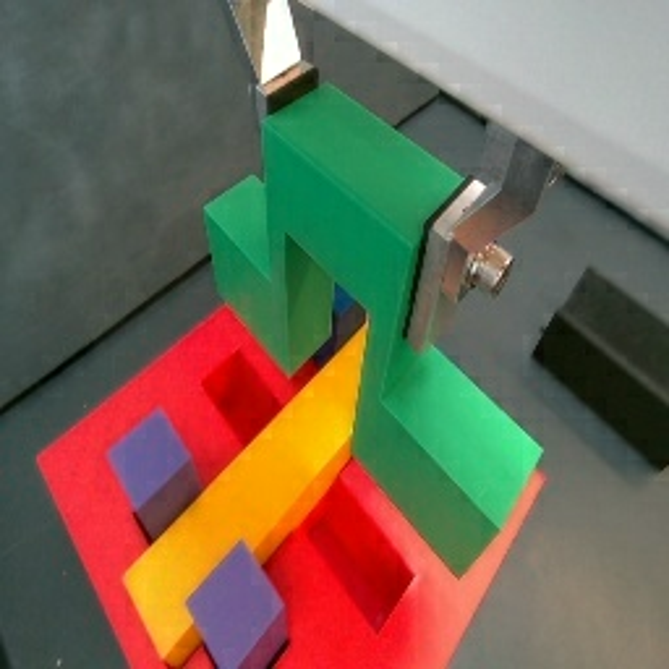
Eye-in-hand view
Query: Of the spot at (x=179, y=262) and the spot at (x=278, y=152), which is a longer way from the camera?
Result: the spot at (x=179, y=262)
Query: Of the spot at (x=597, y=197) and the spot at (x=134, y=594), which is a longer way from the camera?
Result: the spot at (x=597, y=197)
Query: Of the spot at (x=16, y=265) and the spot at (x=406, y=105), which is a longer way from the camera?
Result: the spot at (x=406, y=105)
Query: Could you estimate how far the spot at (x=557, y=620) is from the camera, in centimetres?
Result: 27.4 cm
Query: Any idea how far the spot at (x=278, y=152) is from the spot at (x=179, y=262), in centimetres?
Result: 28.4 cm
Query: The spot at (x=557, y=620) and the spot at (x=597, y=197): distance, in centimetres?
Result: 40.4 cm
